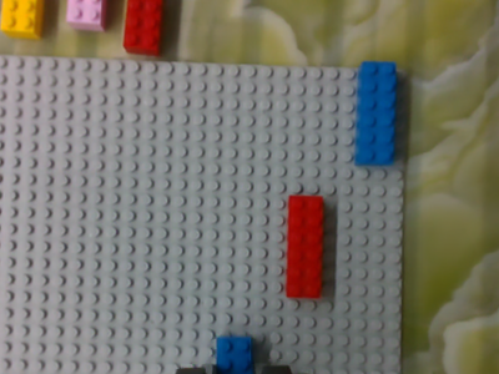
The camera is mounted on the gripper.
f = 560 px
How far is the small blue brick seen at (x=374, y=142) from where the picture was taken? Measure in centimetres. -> 26.0cm
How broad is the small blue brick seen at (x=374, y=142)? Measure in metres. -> 0.017m
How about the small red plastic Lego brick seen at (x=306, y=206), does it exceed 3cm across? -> no
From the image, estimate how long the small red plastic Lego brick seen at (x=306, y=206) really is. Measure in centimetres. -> 4.6cm
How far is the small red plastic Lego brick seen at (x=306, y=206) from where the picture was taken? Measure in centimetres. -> 25.9cm
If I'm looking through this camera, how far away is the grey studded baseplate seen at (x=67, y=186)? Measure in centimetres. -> 26.9cm
